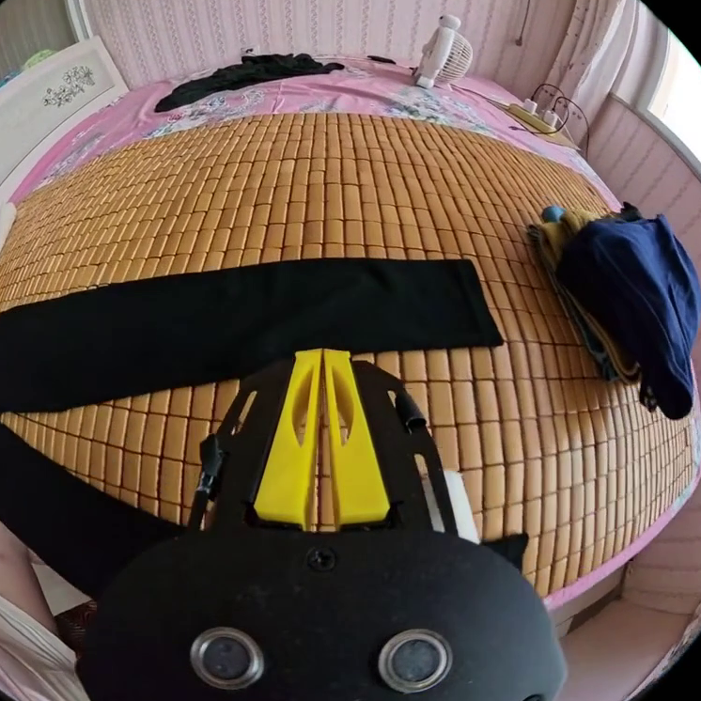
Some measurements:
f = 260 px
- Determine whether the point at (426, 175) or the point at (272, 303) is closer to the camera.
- the point at (272, 303)
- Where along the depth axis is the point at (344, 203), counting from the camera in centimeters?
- approximately 41.3 cm
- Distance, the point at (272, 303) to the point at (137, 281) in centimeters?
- approximately 24.1 cm
